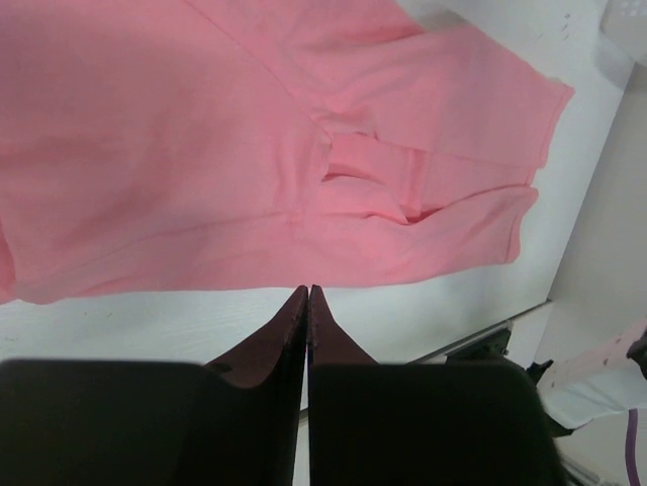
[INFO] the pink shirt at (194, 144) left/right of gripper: Left.
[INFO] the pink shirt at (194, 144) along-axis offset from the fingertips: 4 inches.
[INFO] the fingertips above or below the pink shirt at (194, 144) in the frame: Below.
